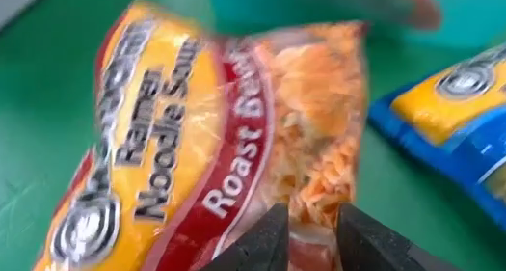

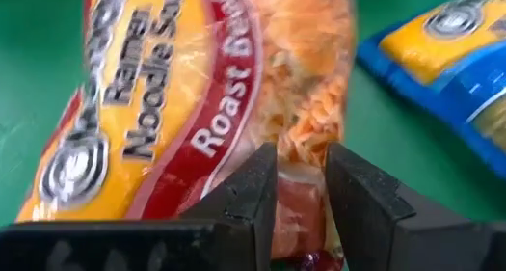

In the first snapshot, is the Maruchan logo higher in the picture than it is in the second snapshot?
no
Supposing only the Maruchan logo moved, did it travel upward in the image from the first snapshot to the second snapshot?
yes
